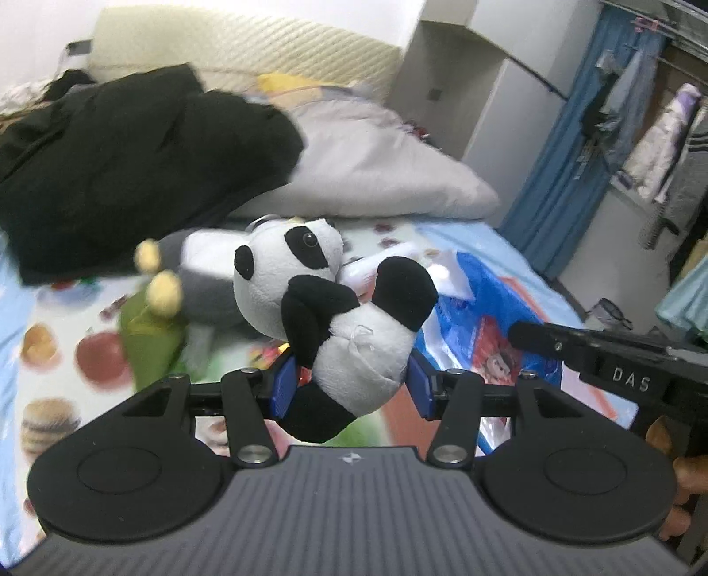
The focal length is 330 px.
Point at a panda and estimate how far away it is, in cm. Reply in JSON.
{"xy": [278, 251], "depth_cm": 14.3}
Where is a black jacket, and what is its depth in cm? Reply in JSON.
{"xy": [133, 158], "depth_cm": 44.1}
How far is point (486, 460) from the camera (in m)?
0.06
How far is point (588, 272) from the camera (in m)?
1.98
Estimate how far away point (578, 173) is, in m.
1.71
